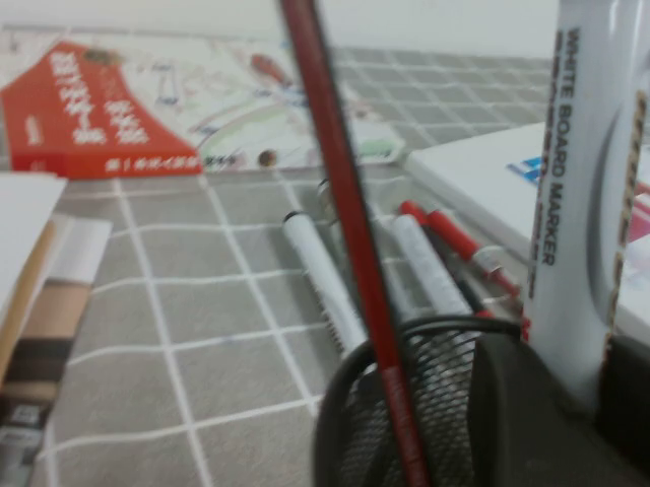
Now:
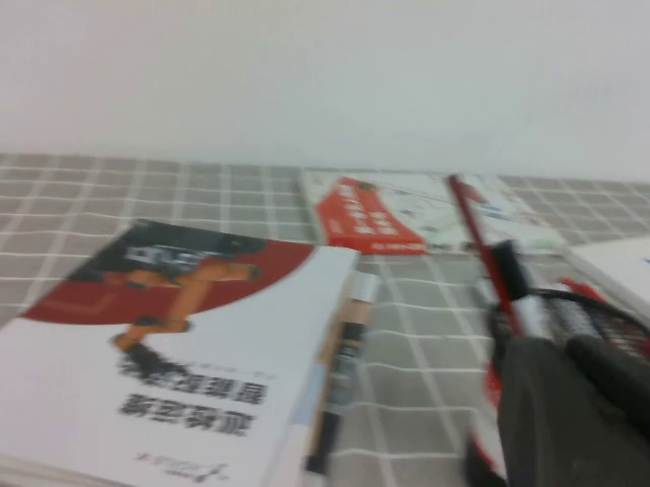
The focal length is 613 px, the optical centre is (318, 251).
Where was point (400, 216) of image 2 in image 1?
[157, 109]
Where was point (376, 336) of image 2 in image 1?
[94, 363]
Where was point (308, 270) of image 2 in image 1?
out of view
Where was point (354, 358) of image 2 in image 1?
[42, 430]
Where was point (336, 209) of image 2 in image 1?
[42, 98]
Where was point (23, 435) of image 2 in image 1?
out of view
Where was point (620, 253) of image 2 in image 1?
[475, 157]
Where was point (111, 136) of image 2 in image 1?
out of view
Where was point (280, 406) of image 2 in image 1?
out of view
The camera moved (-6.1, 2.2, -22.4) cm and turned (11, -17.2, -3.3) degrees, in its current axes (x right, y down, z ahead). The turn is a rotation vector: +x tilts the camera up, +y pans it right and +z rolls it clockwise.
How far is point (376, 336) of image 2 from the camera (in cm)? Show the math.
Match in image 1: (94, 363)
Lens distortion: small
Corrected for the turn = (94, 363) rotated by (-11, 17.2, 3.3) degrees = (272, 472)
Disparity in y = 472 - 336 = 136 px
Pixels from centre = 472 - 251 = 221 px
Depth = (focal length * move down - pixels from centre * move ahead) / disparity = (613 * 2.2 - 221 * (-22.4)) / 136 = (1348.6 - (-4950.4)) / 136 = 6299 / 136 = 46.3 cm
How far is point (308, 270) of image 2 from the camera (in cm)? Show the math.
Match in image 1: out of view, so can't triangulate
Depth by eye ≈ 51.3 cm
